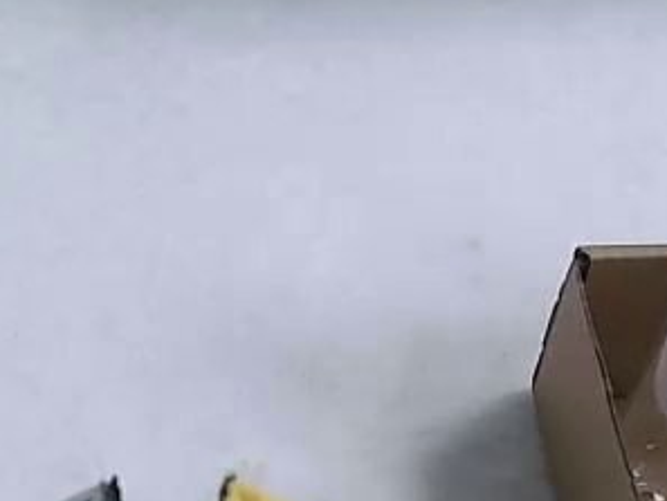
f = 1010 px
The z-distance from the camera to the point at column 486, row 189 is 35 centimetres.
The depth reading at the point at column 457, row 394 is 28 centimetres.
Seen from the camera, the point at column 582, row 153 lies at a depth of 36 centimetres.
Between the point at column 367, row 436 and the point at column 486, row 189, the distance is 11 centimetres.
